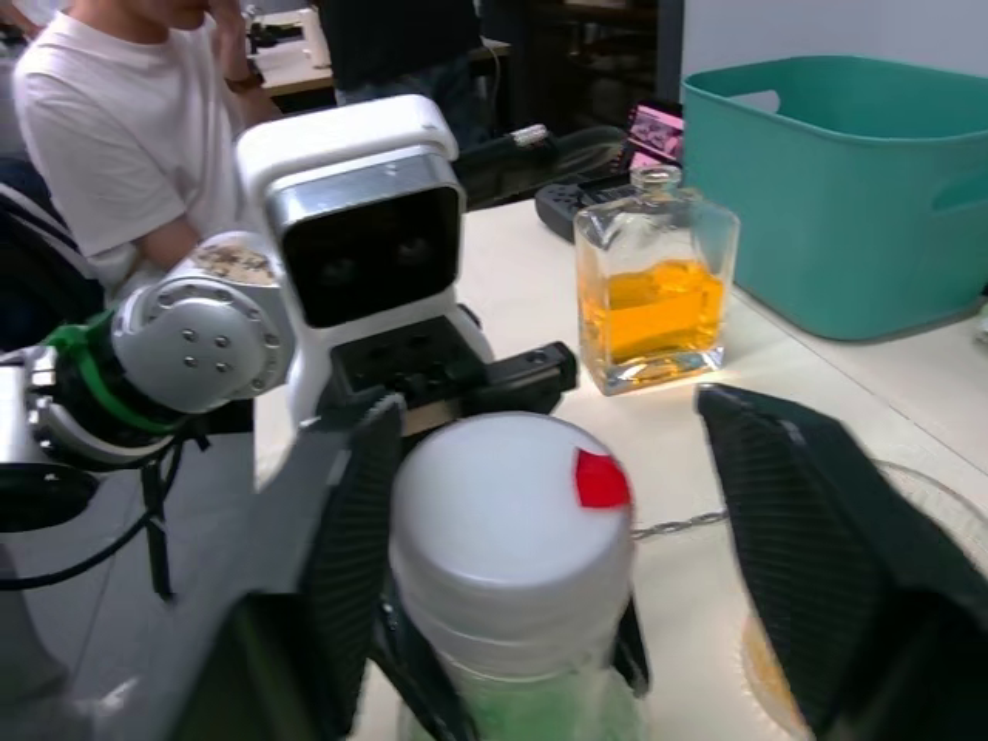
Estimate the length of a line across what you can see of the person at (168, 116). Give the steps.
Physical span ≈ 34.0 cm
Opposite edges: (34, 165), (259, 84)
Apparent span = √((259 − 34)² + (165 − 84)²) = 239 px
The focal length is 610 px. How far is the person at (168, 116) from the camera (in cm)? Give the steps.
Distance = focal length × physical span / apparent span = 610 × 34.0 / 239 = 86.8 cm
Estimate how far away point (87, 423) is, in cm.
25.1
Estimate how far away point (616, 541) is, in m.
0.091
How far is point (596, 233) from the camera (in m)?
0.368
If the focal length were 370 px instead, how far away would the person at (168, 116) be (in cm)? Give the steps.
Distance = focal length × physical span / apparent span = 370 × 34.0 / 239 = 52.6 cm
